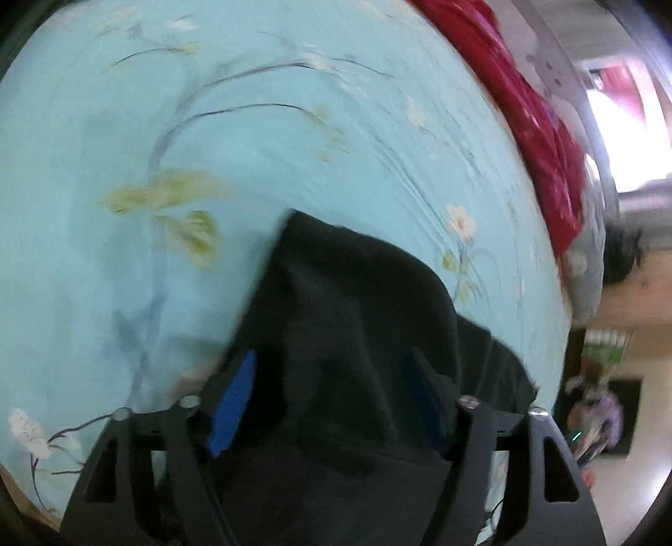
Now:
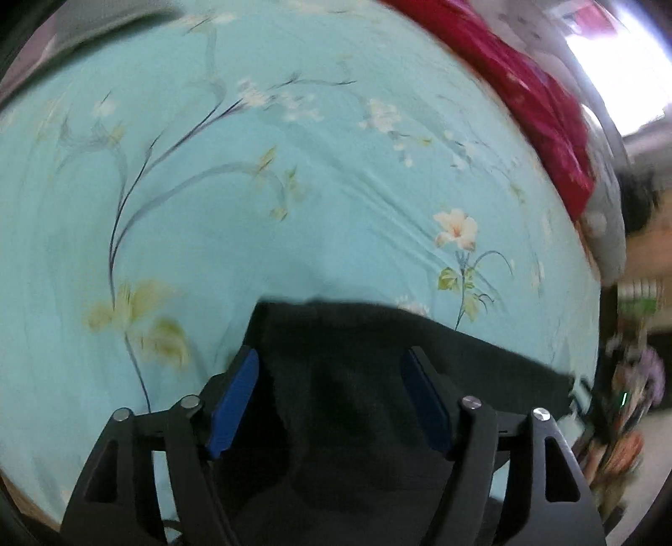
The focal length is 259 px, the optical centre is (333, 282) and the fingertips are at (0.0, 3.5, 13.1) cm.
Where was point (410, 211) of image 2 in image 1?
[427, 194]
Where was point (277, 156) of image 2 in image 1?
[330, 112]
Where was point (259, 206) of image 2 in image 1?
[309, 145]
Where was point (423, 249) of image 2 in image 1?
[433, 228]
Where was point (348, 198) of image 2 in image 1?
[382, 166]
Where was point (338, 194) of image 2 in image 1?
[375, 160]
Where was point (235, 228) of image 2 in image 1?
[286, 155]
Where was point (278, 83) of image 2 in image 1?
[338, 57]
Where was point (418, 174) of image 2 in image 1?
[437, 168]
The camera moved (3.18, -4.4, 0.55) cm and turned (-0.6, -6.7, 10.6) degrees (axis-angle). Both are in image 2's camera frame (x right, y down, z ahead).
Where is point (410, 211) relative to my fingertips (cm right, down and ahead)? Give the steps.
In image 1: (427, 194)
Lens distortion: too large to triangulate
Depth ≈ 20.7 cm
Right of the camera ≈ 6.6 cm
Down from the camera ≈ -6.0 cm
From the fingertips = (right, down, depth) - fingertips = (6.6, -6.0, 20.7) - (0.0, 3.5, 13.1) = (6.6, -9.5, 7.6) cm
Is that point where the fingertips would close? no
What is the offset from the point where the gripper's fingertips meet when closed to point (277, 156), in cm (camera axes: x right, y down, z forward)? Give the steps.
In image 1: (330, 112)
Lens distortion: large, but it has little effect on this depth
Corrected for the turn = (330, 112) rotated by (0.6, 6.7, -10.6) degrees = (329, 109)
Shift in x = 329 - 277 = 52 px
Pixels from centre = 329 - 333 = -4 px
Depth = (focal length · move right - pixels from centre · move ahead) / shift = (259 · 3.18 - (-4) · 0.55) / 52 = (823.62 - (-2.2)) / 52 = 825.82 / 52 = 15.9 cm
Right of the camera ≈ -3.8 cm
Down from the camera ≈ -8.6 cm
From the fingertips = (right, down, depth) - fingertips = (-3.8, -8.6, 15.9) - (0.0, 3.5, 13.1) = (-3.8, -12.1, 2.8) cm
Is that point where the fingertips would close? no
